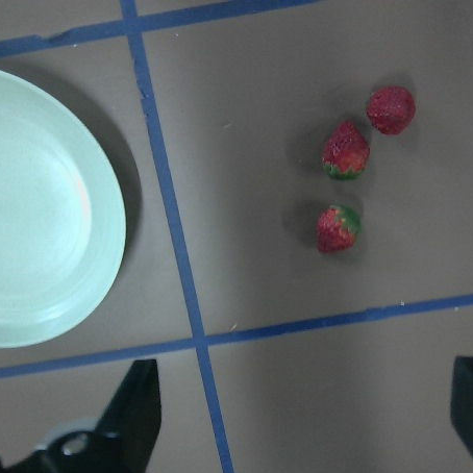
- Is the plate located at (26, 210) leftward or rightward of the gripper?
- left
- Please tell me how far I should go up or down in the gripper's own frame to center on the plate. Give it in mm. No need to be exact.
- 26 millimeters up
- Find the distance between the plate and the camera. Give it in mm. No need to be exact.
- 349 millimeters
